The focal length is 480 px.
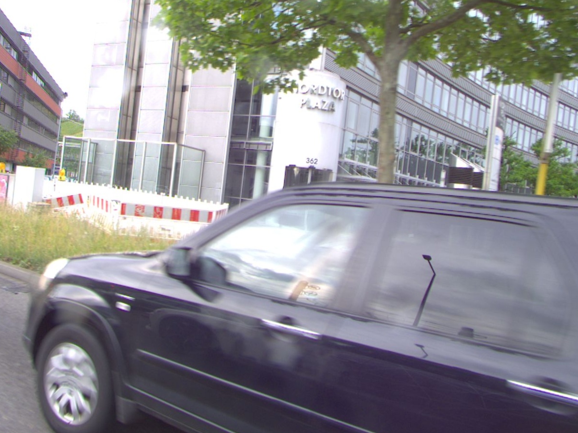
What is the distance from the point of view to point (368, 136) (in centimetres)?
2647

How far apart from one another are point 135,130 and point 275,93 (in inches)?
802

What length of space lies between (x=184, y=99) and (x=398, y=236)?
2391cm

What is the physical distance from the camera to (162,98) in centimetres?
2349

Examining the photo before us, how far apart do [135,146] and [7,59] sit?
164 feet

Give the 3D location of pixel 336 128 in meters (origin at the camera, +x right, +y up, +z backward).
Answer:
(2.05, 3.76, -21.04)

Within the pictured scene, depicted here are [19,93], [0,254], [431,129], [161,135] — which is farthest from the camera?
[19,93]

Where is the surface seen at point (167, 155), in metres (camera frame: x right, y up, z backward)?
(-6.26, 3.04, -23.99)

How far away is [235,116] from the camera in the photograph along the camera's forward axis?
23.5m

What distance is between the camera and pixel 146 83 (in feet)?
78.3

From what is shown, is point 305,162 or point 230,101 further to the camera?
point 230,101

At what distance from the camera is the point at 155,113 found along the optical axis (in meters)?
23.6

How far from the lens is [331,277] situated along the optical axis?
3.77m

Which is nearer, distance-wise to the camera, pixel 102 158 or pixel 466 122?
pixel 102 158

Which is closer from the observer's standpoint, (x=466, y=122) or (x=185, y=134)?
(x=185, y=134)

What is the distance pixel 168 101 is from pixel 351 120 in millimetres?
9877

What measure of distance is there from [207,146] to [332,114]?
19.9 ft

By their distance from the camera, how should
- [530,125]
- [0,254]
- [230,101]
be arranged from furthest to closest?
[530,125]
[230,101]
[0,254]

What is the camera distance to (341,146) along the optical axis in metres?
24.3

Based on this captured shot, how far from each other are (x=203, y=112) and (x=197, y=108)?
0.39 metres

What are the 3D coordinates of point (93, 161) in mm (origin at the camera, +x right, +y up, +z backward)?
(-10613, 2842, -24790)

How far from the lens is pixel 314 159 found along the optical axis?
20.6 meters

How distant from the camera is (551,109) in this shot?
7.09 m
